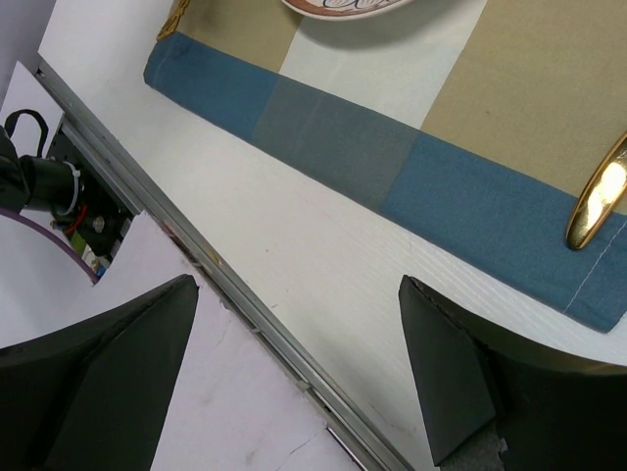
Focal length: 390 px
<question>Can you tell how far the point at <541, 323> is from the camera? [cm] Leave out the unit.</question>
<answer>21.8</answer>
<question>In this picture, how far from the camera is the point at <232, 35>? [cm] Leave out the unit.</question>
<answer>36.0</answer>
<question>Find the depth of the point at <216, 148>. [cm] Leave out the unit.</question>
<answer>36.6</answer>
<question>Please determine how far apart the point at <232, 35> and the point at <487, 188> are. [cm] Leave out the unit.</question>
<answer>27.4</answer>
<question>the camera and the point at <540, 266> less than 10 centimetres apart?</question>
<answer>No</answer>
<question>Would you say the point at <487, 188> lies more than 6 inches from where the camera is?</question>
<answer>Yes</answer>
